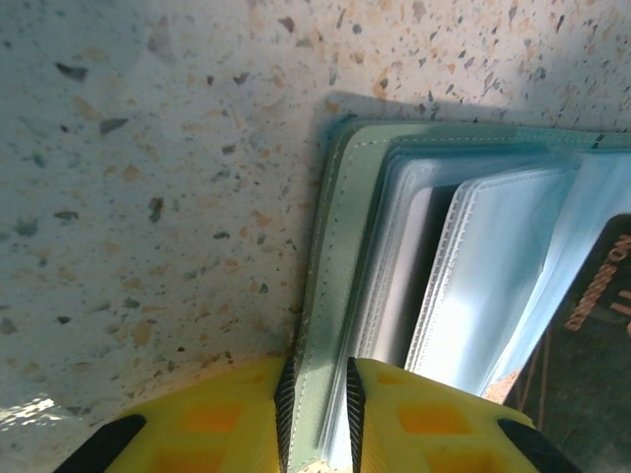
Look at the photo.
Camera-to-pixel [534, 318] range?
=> Roughly 15.1 cm
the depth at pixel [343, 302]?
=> Roughly 8.9 cm
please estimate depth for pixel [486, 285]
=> Roughly 10.5 cm
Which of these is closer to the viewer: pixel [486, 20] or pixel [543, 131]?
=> Pixel [486, 20]
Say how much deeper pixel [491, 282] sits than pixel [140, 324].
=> Roughly 3.6 cm
